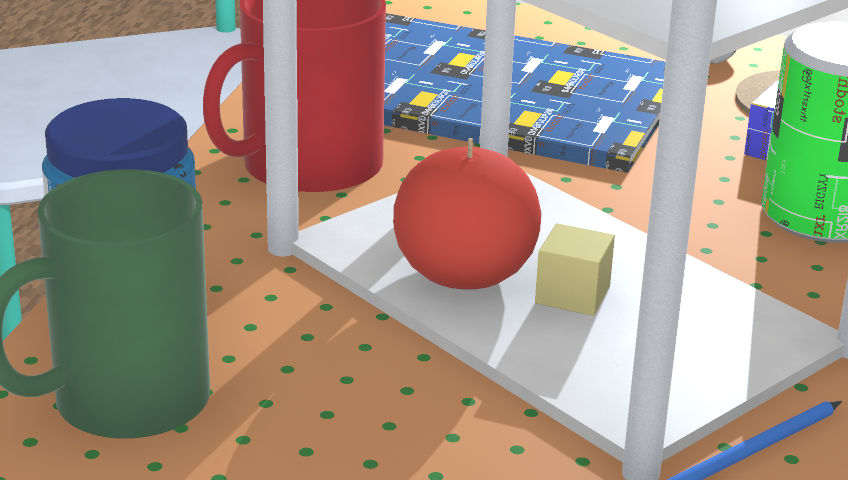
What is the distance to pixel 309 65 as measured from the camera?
96.1 cm

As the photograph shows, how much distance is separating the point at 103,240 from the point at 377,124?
24.9cm

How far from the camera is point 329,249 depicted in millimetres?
926

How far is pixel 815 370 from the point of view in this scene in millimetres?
845

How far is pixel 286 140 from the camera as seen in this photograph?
0.899 metres

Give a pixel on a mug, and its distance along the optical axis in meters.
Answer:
(119, 303), 0.745 meters

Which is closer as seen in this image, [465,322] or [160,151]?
[160,151]

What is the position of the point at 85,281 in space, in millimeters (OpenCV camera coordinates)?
(-150, 18, 741)

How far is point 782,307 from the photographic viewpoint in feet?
2.906

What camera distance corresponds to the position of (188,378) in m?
0.783

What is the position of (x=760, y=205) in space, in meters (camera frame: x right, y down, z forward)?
(0.202, -0.021, 1.003)

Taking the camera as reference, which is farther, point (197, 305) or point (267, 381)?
point (267, 381)

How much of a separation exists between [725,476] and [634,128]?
34.7cm

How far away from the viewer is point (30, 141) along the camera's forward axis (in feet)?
6.840

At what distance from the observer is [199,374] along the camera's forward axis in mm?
791

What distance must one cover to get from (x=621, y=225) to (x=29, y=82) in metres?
1.446

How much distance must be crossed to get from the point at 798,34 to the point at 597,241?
0.185m

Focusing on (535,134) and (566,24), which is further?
(566,24)
